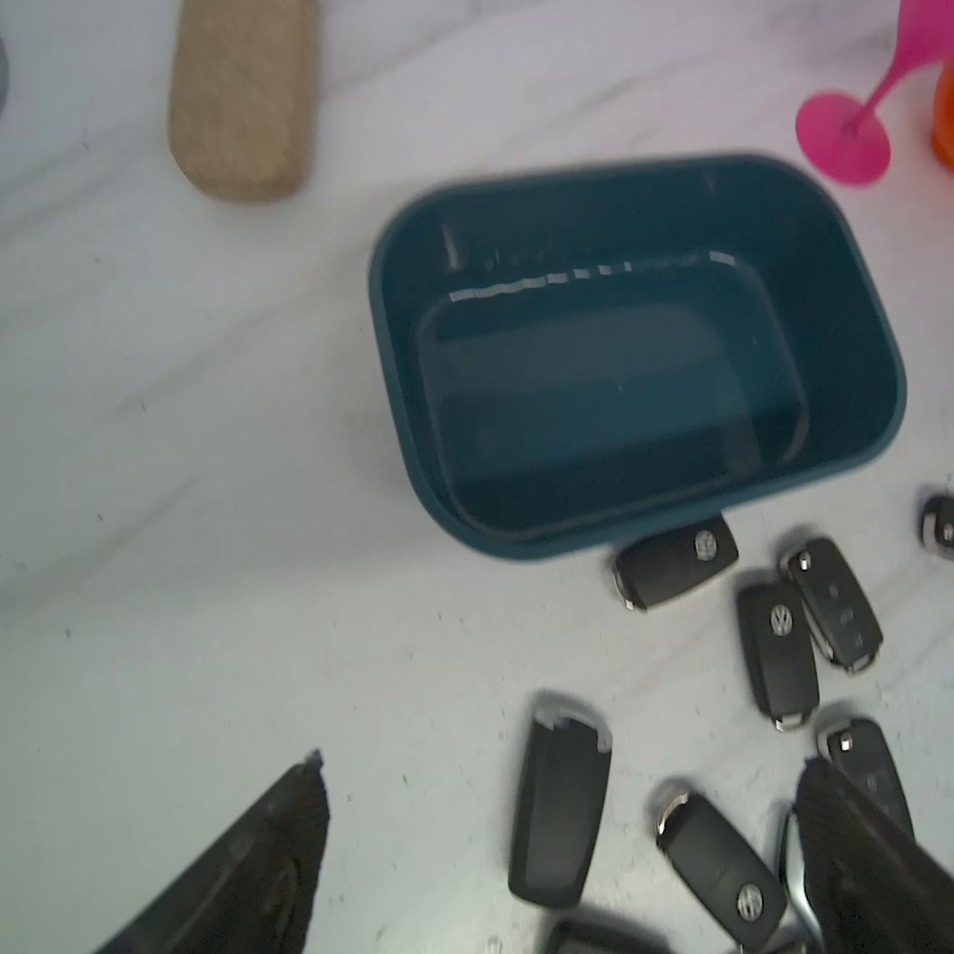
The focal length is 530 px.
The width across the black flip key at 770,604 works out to 0.035 m.
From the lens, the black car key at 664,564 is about 0.270 m away.
